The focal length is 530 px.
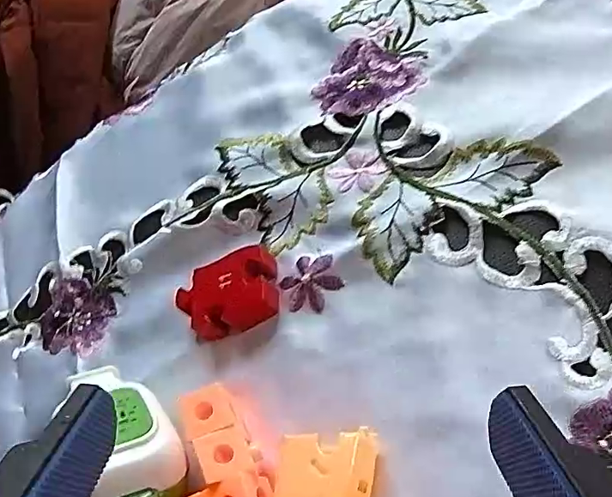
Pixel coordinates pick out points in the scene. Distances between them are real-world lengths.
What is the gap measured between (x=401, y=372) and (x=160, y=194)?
17.9cm

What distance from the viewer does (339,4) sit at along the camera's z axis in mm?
324

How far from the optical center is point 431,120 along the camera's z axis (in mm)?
246

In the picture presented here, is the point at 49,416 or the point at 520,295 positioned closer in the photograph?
the point at 520,295

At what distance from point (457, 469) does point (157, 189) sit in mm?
227

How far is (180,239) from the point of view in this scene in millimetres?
270

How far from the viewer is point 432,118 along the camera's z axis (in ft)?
0.806

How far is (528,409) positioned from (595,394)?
3.04 inches

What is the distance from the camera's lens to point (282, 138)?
0.278 m

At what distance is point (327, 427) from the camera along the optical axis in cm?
19.3

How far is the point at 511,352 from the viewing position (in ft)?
0.583

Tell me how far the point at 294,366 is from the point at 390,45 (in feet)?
0.621

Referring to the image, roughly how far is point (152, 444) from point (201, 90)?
0.780ft

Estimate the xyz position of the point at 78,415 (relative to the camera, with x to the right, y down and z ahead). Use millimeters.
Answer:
(-46, 34, 97)

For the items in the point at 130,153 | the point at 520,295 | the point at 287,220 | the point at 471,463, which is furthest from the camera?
the point at 130,153

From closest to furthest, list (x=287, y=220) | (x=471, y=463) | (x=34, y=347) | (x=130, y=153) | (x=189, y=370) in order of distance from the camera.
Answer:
1. (x=471, y=463)
2. (x=189, y=370)
3. (x=287, y=220)
4. (x=34, y=347)
5. (x=130, y=153)

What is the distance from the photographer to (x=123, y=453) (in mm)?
171

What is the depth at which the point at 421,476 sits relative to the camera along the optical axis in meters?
0.168

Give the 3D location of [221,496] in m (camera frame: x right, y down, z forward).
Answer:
(-0.030, 0.088, 0.172)

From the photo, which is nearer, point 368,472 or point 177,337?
point 368,472

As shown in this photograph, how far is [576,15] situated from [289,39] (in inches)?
7.09

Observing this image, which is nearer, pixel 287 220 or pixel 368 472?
pixel 368 472

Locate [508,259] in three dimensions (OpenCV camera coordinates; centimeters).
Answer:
(7.9, 0.4, 19.7)
